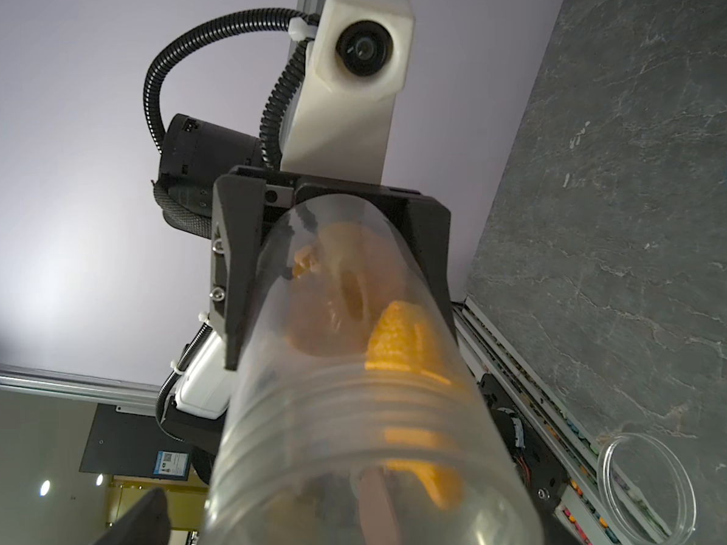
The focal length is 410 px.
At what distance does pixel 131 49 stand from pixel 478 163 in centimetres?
57.1

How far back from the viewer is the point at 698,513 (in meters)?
0.35

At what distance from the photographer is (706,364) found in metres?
0.36

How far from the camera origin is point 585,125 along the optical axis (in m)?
0.55

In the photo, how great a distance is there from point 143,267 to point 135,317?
0.10 meters

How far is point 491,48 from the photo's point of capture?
66.4 cm

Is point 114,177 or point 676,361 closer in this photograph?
point 676,361

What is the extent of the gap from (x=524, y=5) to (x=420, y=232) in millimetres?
637

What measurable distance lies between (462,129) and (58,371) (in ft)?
2.75

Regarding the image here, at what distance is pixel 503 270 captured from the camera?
670 millimetres

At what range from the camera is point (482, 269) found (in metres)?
0.73

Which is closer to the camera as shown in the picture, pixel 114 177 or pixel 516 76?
pixel 114 177

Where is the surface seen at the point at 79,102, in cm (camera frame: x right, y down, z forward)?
(-43.4, -24.1, 59.6)

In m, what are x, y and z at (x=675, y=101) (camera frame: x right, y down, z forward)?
(0.311, -0.160, 0.436)

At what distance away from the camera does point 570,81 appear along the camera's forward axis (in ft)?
1.94

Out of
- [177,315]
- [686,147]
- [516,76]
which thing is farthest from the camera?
[177,315]

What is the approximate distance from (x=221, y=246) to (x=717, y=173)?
1.431 feet

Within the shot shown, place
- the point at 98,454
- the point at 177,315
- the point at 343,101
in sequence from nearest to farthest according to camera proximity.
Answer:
the point at 343,101
the point at 177,315
the point at 98,454

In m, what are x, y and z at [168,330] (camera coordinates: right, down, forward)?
(-0.367, 0.101, 0.738)

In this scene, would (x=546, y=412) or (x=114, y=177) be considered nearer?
(x=546, y=412)

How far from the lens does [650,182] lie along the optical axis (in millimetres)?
446

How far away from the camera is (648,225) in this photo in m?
0.44

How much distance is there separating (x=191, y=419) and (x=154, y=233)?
37.9 cm
